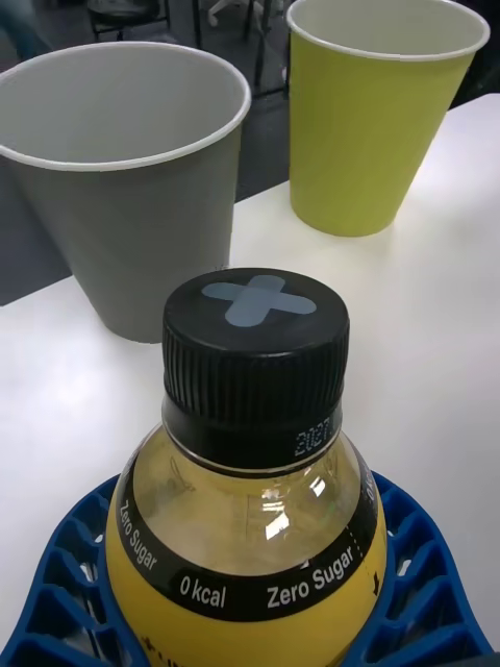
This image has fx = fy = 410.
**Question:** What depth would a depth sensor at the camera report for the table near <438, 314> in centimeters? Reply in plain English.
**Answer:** Relative to the camera, the table near <438, 314> sits at a depth of 48.9 centimeters.

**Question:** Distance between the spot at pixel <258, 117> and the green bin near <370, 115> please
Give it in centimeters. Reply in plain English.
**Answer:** The actual distance between the spot at pixel <258, 117> and the green bin near <370, 115> is close to 226.1 centimeters.

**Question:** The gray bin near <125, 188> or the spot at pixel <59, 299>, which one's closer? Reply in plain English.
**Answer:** The nearer to the camera, of the spot at pixel <59, 299> and the gray bin near <125, 188>, is the gray bin near <125, 188>.

